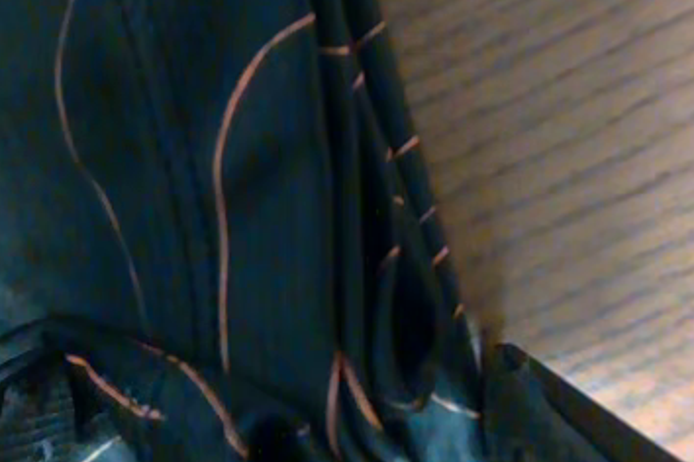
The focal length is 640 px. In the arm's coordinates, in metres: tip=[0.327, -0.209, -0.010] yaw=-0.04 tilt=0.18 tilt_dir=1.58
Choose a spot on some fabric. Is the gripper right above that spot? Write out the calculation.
Fabric: pixel (53, 280)
Where the gripper would land: (271, 400)
Gap right in the picture ≈ -0.031 m
Gap up in the picture ≈ 0.018 m
Picture right, in the arm's axes = (cos(yaw), sin(yaw)) = (cos(-0.04), sin(-0.04)) = (0.999, -0.040)
Picture up, in the arm's axes = (-sin(yaw), cos(yaw)) = (0.040, 0.999)
Move = gap right × picture right + gap up × picture up = -0.031 × (0.999, -0.040) + 0.018 × (0.040, 0.999) = (-0.030, 0.019) m
New position = tip + move = (0.327, -0.209) + (-0.030, 0.019) = (0.297, -0.190) m
Length of the move = √((-0.030)² + 0.019²) = 0.036 m
Lined up (within 0.02 m)? 0.036 ≥ 0.02, so no
